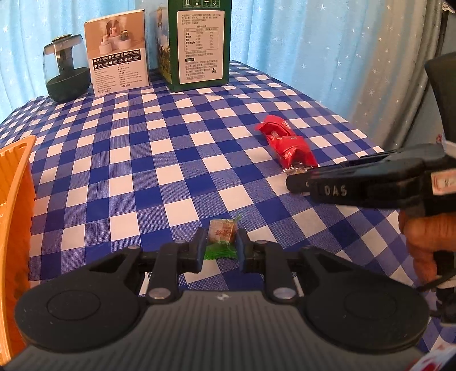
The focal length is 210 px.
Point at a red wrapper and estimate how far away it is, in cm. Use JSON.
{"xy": [276, 126], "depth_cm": 26.8}
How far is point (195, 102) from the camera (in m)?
0.356
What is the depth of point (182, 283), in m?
0.148
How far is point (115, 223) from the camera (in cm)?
18.0
